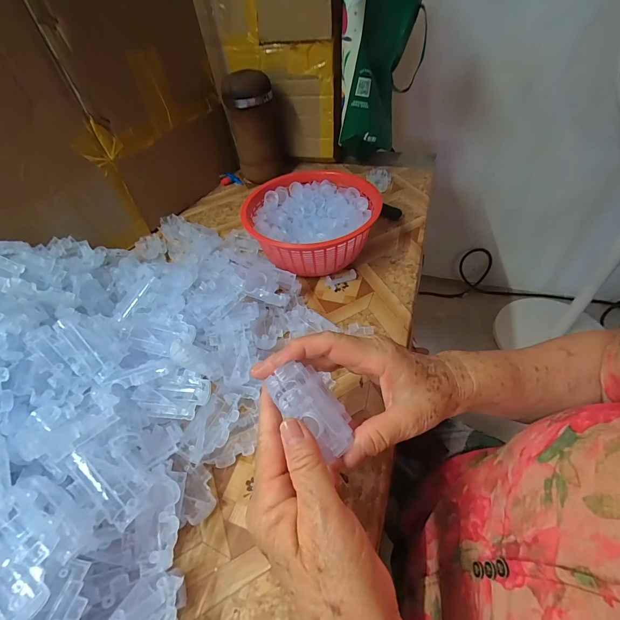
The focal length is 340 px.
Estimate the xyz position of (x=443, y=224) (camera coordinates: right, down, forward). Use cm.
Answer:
(52.7, -33.8, 133.3)

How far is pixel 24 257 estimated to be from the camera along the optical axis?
1.285 feet

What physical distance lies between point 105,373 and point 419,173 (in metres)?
0.635

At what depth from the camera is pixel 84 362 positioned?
30.8 cm

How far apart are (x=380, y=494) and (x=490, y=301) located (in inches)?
53.93

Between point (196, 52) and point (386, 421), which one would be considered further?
point (196, 52)

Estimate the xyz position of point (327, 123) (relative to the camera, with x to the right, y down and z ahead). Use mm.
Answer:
(37, -390, 710)

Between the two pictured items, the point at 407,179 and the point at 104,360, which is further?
the point at 407,179

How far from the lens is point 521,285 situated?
1.473 m

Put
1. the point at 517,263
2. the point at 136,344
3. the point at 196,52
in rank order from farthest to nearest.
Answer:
the point at 517,263
the point at 196,52
the point at 136,344

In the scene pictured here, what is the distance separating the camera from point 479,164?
1.095 metres

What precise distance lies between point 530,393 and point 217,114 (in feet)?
2.326

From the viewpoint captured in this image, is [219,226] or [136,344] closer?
[136,344]

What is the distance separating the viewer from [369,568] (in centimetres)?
16.9

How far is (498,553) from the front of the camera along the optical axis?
24.5 cm

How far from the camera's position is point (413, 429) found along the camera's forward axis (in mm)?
237

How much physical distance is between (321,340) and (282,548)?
0.403 feet

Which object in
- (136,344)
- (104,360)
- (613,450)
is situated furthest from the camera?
(136,344)

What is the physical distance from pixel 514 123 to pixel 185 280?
1037mm

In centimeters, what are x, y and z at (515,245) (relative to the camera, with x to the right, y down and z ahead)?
(84.3, -26.7, 139.1)

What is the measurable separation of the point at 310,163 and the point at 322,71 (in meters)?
0.171

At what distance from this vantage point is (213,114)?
0.671 m

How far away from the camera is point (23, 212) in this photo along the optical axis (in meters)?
0.440
